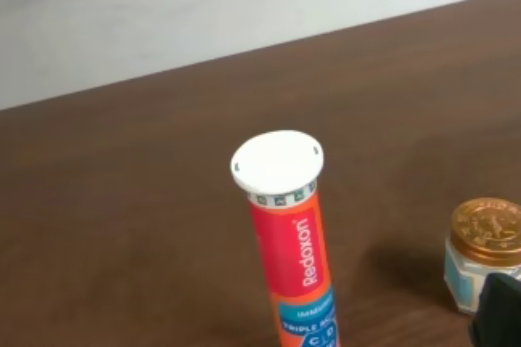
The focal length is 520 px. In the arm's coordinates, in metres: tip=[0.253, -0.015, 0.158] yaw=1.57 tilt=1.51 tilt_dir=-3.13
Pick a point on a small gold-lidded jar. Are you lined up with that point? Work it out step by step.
Small gold-lidded jar: at (491, 251)
Spot straight below the gripper: below the image
Error right in the image: about 0.100 m
Error up in the image: about 0.111 m
Image right, in the arm's axes = (cos(yaw), sin(yaw)) = (cos(1.57), sin(1.57)) = (0.001, 1.000)
Image up, in the arm's axes = (-sin(yaw), cos(yaw)) = (-1.000, 0.001)
Move = error right * image right + error up * image up = 0.100 * (0.001, 1.000) + 0.111 * (-1.000, 0.001) = (-0.111, 0.100) m
New position = tip + move = (0.253, -0.015) + (-0.111, 0.100) = (0.142, 0.085) m
Length of the move = sqrt((-0.111)^2 + 0.100^2) = 0.149 m
Lined up (within 0.02 m)? 0.149 >= 0.02, so no
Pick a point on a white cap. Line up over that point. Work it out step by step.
White cap: at (277, 161)
Spot straight below the gripper: below the image
Error right in the image: about 0.012 m
Error up in the image: about 0.084 m
Image right, in the arm's axes = (cos(yaw), sin(yaw)) = (cos(1.57), sin(1.57)) = (0.001, 1.000)
Image up, in the arm's axes = (-sin(yaw), cos(yaw)) = (-1.000, 0.001)
Move = error right * image right + error up * image up = 0.012 * (0.001, 1.000) + 0.084 * (-1.000, 0.001) = (-0.084, 0.012) m
New position = tip + move = (0.253, -0.015) + (-0.084, 0.012) = (0.169, -0.003) m
Length of the move = sqrt((-0.084)^2 + 0.012^2) = 0.085 m
Lined up before the move (within 0.02 m)? 0.085 >= 0.02, so no
